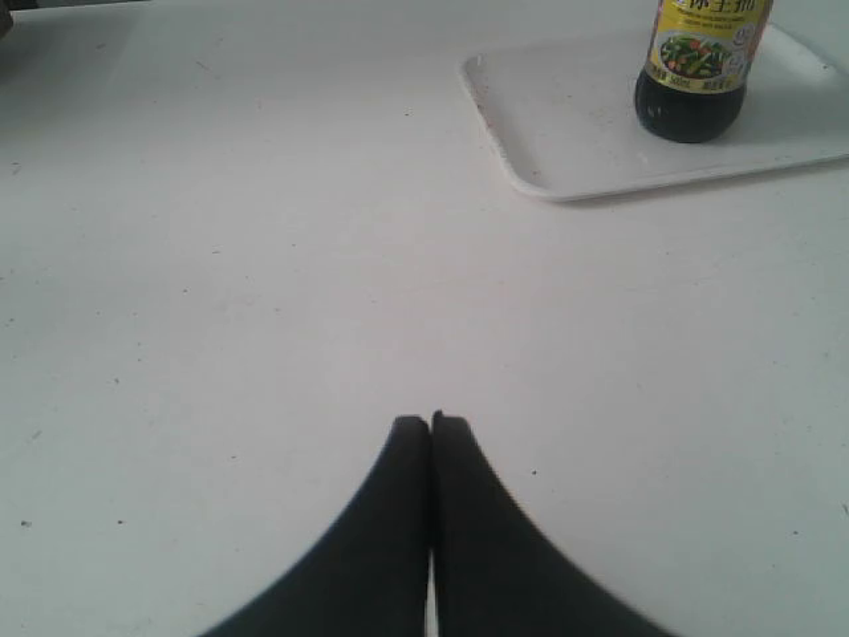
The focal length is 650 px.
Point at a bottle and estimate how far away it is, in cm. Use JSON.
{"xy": [691, 85], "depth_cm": 39.2}
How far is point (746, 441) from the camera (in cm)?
26.5
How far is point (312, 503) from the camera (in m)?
0.253
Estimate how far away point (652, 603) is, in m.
0.222
